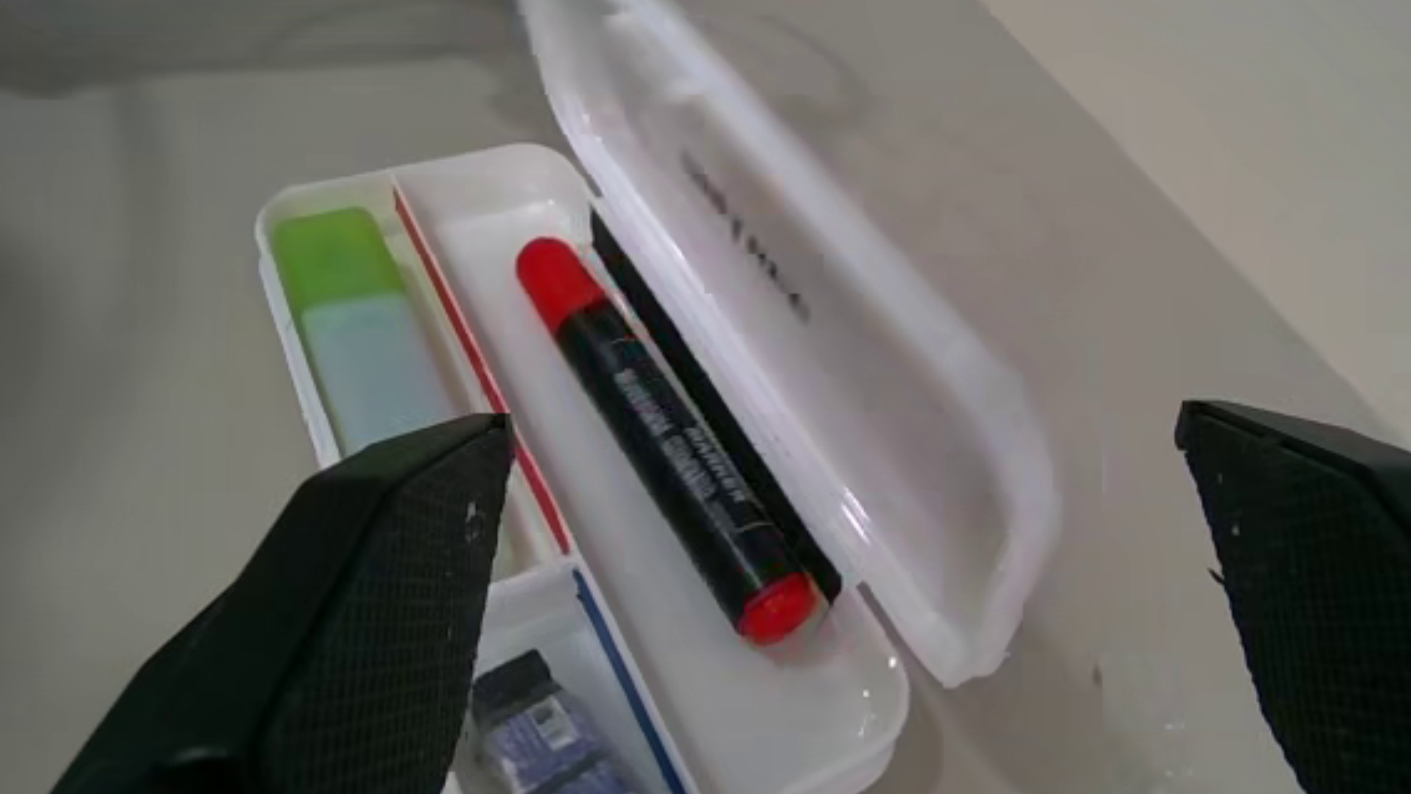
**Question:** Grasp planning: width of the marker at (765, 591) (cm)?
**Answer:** 1.8 cm

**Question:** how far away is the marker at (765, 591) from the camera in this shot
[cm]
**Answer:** 20.0 cm

